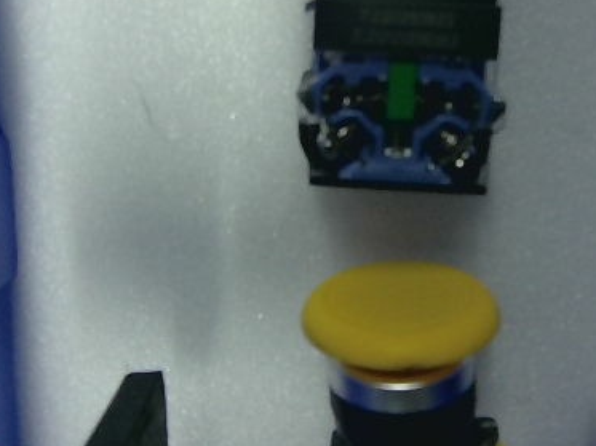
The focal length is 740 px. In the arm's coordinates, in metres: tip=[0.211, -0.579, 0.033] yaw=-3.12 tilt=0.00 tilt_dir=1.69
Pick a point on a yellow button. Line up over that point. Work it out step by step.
Yellow button: pixel (389, 317)
Spot straight below the gripper: (398, 387)
Error right in the picture ≈ -0.003 m
Error up in the picture ≈ 0.022 m
Picture right, in the arm's axes = (cos(yaw), sin(yaw)) = (cos(-3.12), sin(-3.12)) = (-1.000, -0.022)
Picture up, in the arm's axes = (-sin(yaw), cos(yaw)) = (0.022, -1.000)
Move = error right × picture right + error up × picture up = -0.003 × (-1.000, -0.022) + 0.022 × (0.022, -1.000) = (0.003, -0.022) m
Target = tip + move = (0.211, -0.579) + (0.003, -0.022) = (0.214, -0.601) m
Distance to move = √(0.003² + (-0.022)²) = 0.022 m
Lined up before the move (within 0.02 m)? 0.022 ≥ 0.02, so no
